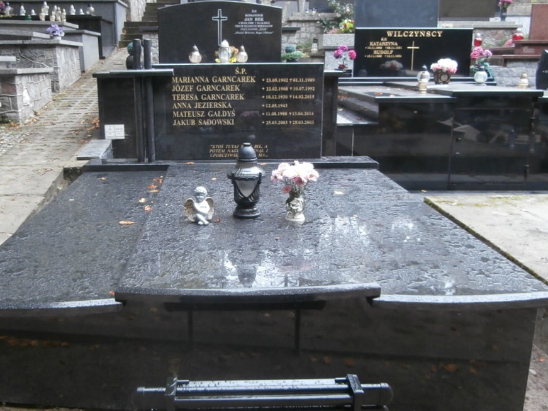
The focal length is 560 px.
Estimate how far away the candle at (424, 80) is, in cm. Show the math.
Edges: (426, 66), (419, 91)
Physical span ≈ 25.6 cm
Span in pixels = √((426 − 419)² + (91 − 66)²) = 26 px
Distance from the camera = focal length × physical span / span in pixels = 560 × 25.6 / 26 = 551.4 cm
